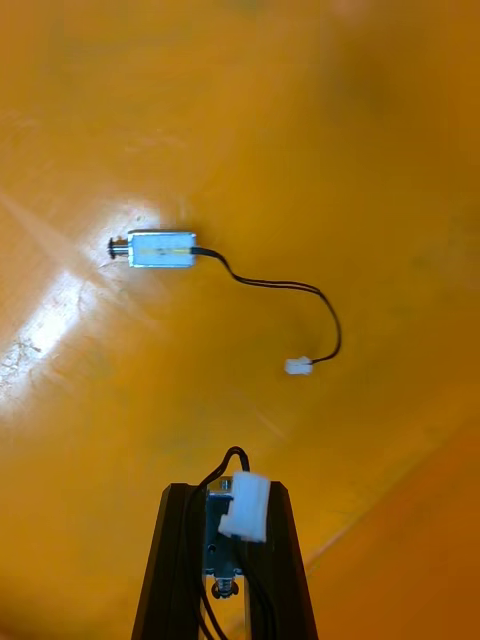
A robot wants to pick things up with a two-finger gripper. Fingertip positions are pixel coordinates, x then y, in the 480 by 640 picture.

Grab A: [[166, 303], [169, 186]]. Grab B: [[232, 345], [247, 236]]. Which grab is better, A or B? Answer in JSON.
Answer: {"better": "A", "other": "misses"}

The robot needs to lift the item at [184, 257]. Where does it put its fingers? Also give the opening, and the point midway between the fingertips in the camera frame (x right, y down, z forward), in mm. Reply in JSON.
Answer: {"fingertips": [[161, 197], [166, 293]], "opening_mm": 32, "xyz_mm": [-22, -21, 132]}

